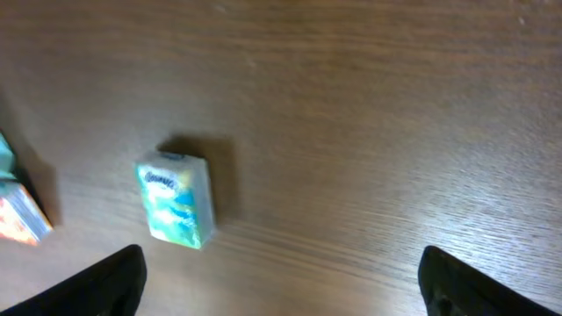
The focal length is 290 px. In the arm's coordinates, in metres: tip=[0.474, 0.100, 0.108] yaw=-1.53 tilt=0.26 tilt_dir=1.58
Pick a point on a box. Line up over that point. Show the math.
Box: pixel (172, 175)
Going straight down, the gripper lands at: (322, 142)
Gap right in the image ≈ -0.104 m
Gap up in the image ≈ -0.027 m
Image right, in the arm's axes = (cos(yaw), sin(yaw)) = (cos(-1.53), sin(-1.53)) = (0.041, -0.999)
Image up, in the arm's axes = (-sin(yaw), cos(yaw)) = (0.999, 0.041)
Move = gap right × image right + gap up × image up = -0.104 × (0.041, -0.999) + (-0.027) × (0.999, 0.041) = (-0.031, 0.103) m
New position = tip + move = (0.474, 0.100) + (-0.031, 0.103) = (0.443, 0.203) m
Length of the move = √((-0.031)² + 0.103²) = 0.108 m
Lined up before the move (within 0.02 m)? 0.108 ≥ 0.02, so no
